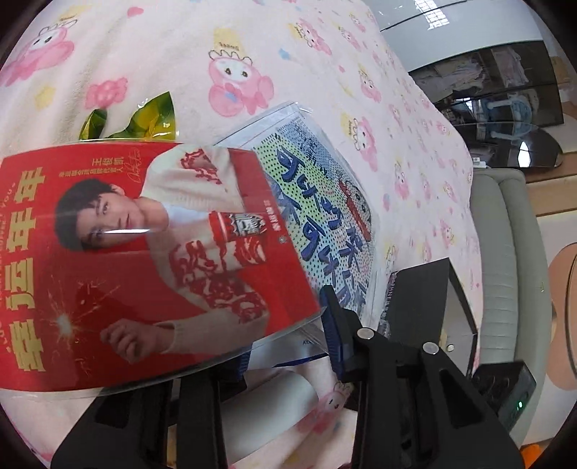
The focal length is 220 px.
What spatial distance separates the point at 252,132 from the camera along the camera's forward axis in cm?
14.4

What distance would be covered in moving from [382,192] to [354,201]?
0.149 meters

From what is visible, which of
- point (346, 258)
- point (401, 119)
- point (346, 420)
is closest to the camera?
point (346, 258)

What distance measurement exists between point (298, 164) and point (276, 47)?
17.4cm

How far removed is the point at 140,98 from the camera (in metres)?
0.097

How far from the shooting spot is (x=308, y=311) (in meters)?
0.095

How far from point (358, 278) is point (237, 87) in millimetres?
183

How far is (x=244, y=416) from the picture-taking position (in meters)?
0.102

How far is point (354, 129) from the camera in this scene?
0.271 m

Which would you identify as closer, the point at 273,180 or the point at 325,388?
the point at 273,180

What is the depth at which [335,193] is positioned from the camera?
16.8 cm

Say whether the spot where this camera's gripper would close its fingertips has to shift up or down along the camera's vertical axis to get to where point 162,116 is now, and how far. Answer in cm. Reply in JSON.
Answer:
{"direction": "up", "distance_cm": 9.8}

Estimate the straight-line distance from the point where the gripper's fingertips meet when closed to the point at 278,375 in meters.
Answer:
0.074

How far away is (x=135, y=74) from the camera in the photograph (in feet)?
0.294

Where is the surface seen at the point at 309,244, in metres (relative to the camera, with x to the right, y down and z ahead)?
(0.013, 0.005, 0.132)

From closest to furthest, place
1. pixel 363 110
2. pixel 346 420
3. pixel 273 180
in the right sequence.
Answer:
pixel 273 180, pixel 346 420, pixel 363 110

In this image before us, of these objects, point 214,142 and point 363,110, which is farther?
point 363,110

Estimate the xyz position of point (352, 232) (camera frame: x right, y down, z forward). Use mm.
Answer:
(51, -2, 167)

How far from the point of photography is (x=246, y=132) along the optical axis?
5.65 inches

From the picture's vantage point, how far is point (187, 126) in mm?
123

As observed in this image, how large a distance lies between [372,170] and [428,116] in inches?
31.35

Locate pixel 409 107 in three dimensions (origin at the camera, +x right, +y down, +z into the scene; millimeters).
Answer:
(435, -453, 602)

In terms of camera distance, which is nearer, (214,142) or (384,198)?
(214,142)

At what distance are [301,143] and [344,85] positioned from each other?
0.698 ft

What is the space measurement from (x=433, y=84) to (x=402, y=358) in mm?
1971

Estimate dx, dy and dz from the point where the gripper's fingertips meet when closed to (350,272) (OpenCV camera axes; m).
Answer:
(0.045, -0.008, 0.022)

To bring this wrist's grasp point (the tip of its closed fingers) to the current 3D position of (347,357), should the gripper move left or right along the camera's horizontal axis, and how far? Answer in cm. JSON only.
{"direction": "right", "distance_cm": 2.2}
